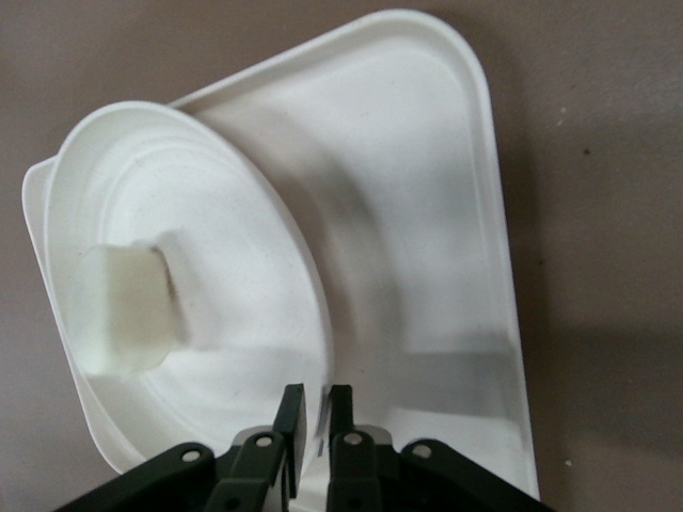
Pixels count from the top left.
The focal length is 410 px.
Is the plate seen at (236, 245) found on the right side of the jaws from the camera's view? No.
what correction lines the end effector up with the tray seen at (427, 213)? horizontal and vertical Before approaching the tray seen at (427, 213), the arm must first move 40 mm to the right and 77 mm up.
how much to nudge the hand left or right for the bun seen at (124, 309) The left/right displacement of the bun seen at (124, 309) relative to the tool tip is 91 mm to the left.
the depth at the tray seen at (427, 213)? The distance between the lens and the tray seen at (427, 213) is 147 mm.
How far ahead along the tool axis is the bun seen at (124, 309) from the TCP? Depth-wise, along the approach, the bun seen at (124, 309) lies in front of the fingers by 33 mm.
